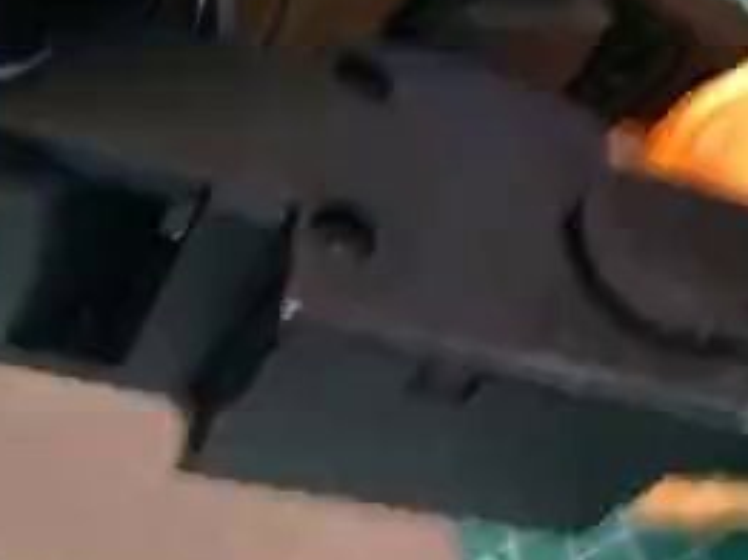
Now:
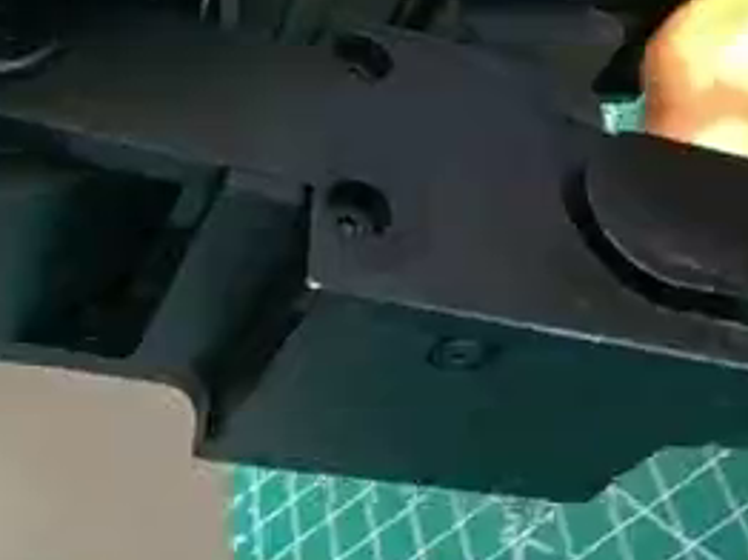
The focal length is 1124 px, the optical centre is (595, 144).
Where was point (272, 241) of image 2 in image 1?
on the gripper
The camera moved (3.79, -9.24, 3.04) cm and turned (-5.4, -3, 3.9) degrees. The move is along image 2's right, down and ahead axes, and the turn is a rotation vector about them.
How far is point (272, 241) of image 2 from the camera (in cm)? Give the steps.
In image 1: it moves with the camera, so can't triangulate
Depth ≈ 6.6 cm
